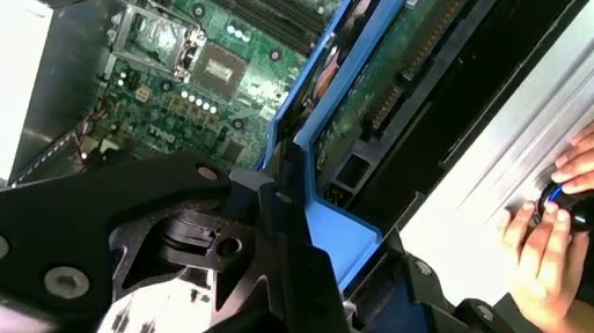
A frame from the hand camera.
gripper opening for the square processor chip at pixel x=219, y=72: 41 mm
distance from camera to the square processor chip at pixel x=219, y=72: 414 mm
